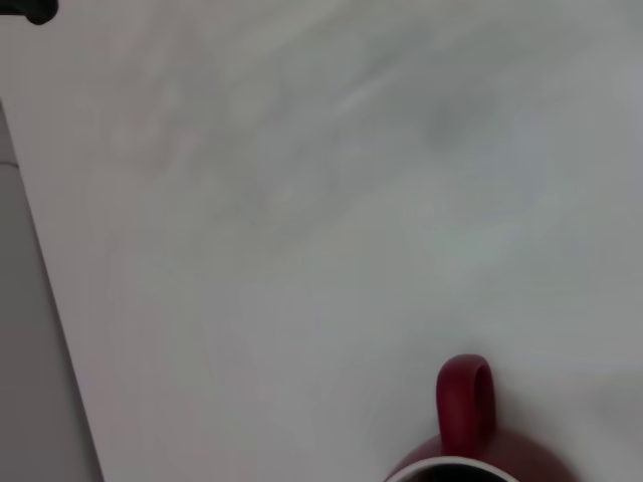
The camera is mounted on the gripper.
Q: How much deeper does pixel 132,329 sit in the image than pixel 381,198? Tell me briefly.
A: How much farther pixel 132,329 is than pixel 381,198 from the camera: 5.6 cm.
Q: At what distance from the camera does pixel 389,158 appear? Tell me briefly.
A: Looking through the camera, pixel 389,158 is about 36.7 cm away.
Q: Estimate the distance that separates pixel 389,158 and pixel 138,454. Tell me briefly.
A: From pixel 389,158 to pixel 138,454 it is 24.8 cm.
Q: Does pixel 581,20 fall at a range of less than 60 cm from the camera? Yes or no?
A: Yes.
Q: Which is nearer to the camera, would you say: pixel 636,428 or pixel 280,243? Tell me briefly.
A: Out of pixel 636,428 and pixel 280,243, closest to the camera is pixel 636,428.
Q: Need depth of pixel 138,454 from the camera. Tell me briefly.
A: Measured from the camera, pixel 138,454 is 39.9 cm away.
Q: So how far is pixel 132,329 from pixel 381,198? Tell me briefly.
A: In the real scene, pixel 132,329 and pixel 381,198 are separated by 19.4 cm, point to point.
